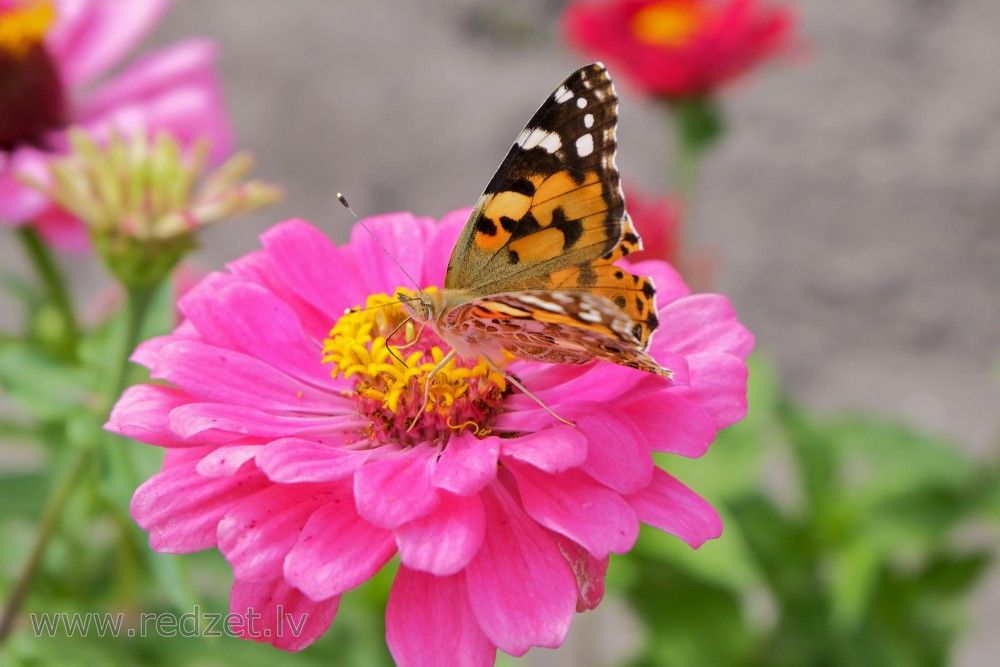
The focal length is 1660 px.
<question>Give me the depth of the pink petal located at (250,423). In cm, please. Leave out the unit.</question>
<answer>17.5</answer>
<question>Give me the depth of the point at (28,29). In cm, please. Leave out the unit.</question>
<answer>26.9</answer>
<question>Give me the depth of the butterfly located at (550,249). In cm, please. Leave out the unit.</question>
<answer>18.8</answer>
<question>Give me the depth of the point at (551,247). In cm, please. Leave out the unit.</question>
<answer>18.7</answer>
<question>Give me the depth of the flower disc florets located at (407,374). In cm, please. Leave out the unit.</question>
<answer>19.1</answer>
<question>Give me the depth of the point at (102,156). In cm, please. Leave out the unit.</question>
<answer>21.3</answer>
